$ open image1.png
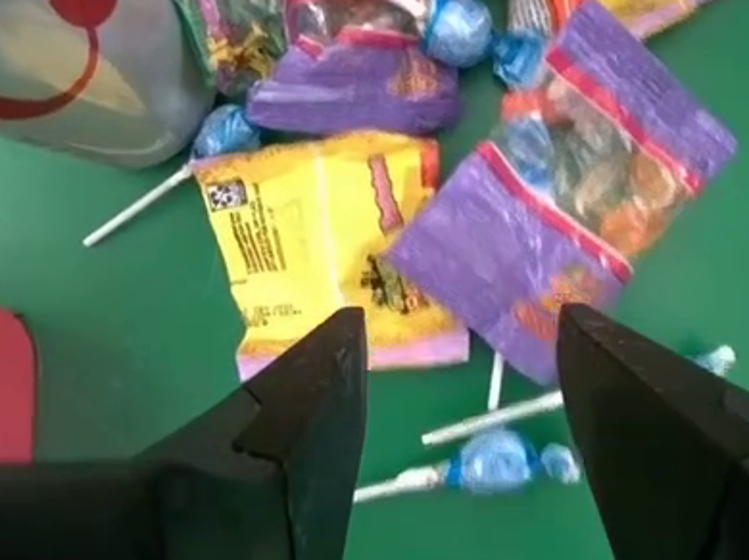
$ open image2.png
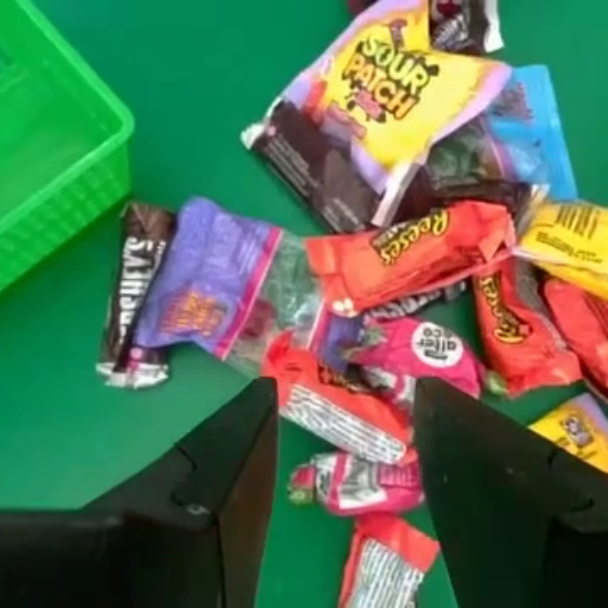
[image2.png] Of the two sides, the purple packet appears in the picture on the left.
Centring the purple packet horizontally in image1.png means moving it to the left.
